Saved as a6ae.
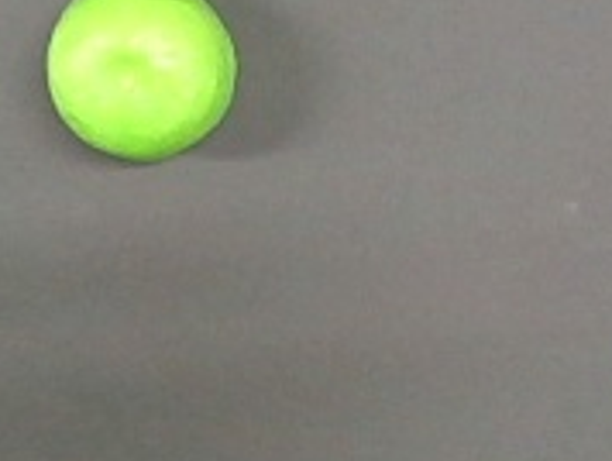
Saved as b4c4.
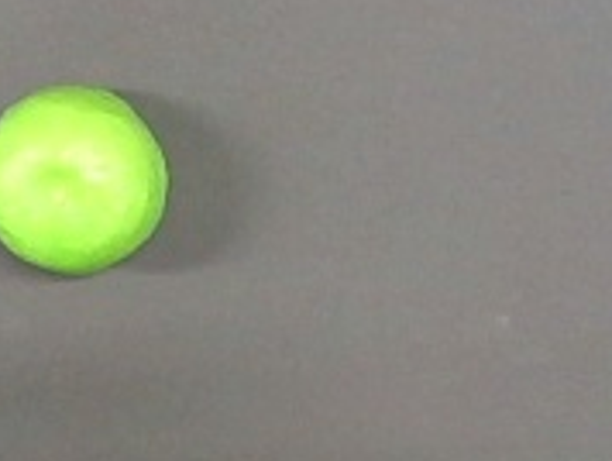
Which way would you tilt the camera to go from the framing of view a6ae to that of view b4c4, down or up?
up
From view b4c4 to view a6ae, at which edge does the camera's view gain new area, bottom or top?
bottom
